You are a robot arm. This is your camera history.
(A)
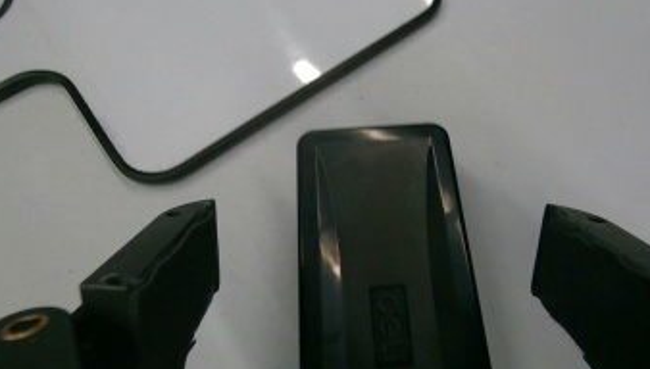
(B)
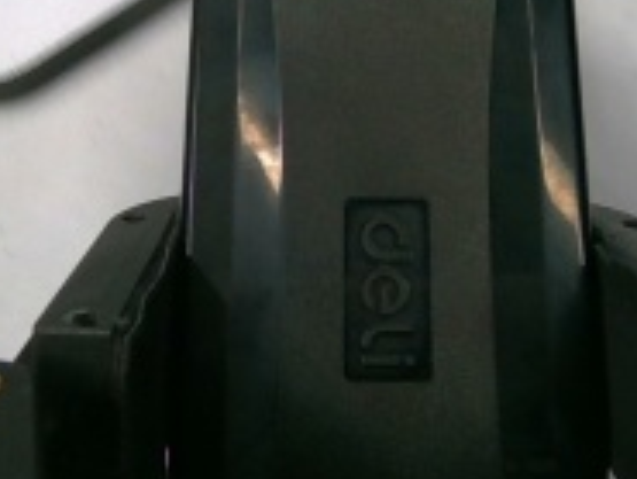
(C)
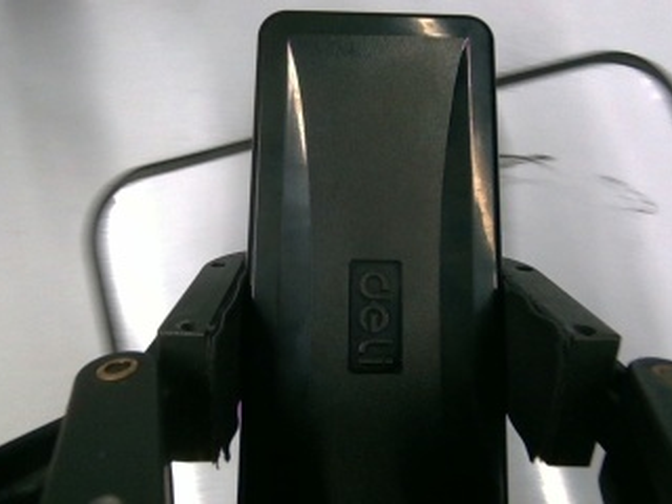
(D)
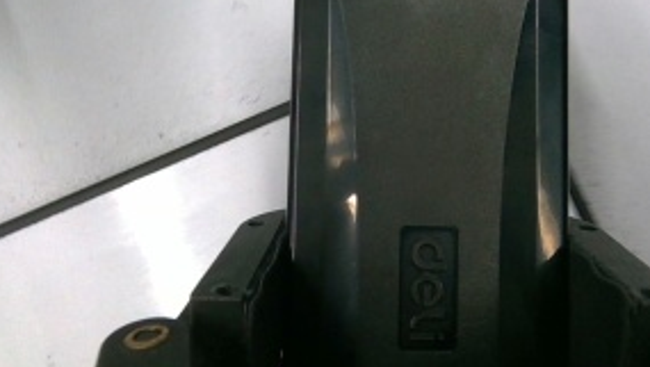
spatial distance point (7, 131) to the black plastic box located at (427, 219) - 4.7 inches
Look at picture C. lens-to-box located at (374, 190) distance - 3.2 inches
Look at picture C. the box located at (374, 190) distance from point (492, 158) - 0.9 inches
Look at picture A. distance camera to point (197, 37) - 7.3 inches
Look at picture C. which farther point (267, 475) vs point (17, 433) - point (17, 433)
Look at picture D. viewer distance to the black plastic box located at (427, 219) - 3.0 inches
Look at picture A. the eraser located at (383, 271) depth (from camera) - 4.6 inches
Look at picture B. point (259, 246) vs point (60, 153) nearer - point (259, 246)
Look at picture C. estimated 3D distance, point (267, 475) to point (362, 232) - 1.7 inches
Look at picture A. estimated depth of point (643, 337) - 2.5 inches
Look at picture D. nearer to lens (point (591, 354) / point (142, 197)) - point (591, 354)
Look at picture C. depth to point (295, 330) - 3.1 inches
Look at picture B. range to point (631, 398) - 2.9 inches
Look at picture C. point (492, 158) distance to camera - 3.3 inches
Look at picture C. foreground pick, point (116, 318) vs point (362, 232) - point (362, 232)
